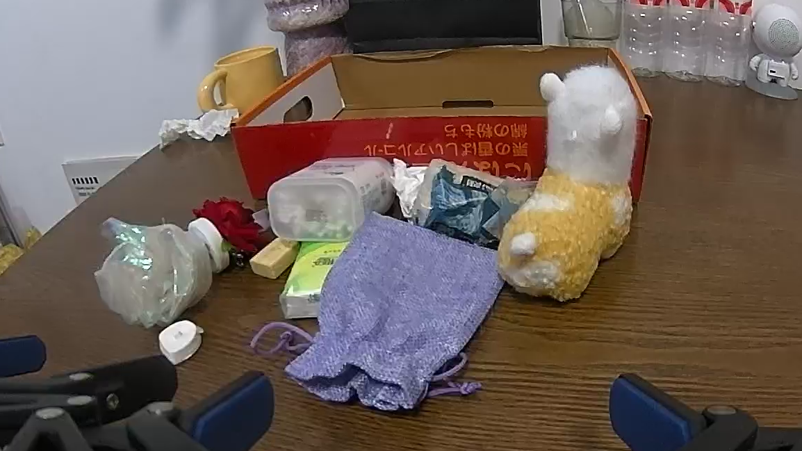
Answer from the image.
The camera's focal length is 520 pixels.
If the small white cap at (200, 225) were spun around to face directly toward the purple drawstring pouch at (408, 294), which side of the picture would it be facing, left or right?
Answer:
Right
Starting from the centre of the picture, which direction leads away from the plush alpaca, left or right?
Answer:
Left
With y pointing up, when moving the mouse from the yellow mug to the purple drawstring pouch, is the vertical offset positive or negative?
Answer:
Negative
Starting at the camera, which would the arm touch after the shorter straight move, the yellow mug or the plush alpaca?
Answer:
The plush alpaca
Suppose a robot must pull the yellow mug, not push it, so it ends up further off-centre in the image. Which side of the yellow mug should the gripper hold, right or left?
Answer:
Left
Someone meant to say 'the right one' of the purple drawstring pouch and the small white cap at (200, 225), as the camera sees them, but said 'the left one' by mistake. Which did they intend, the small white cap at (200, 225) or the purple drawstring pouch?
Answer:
The purple drawstring pouch
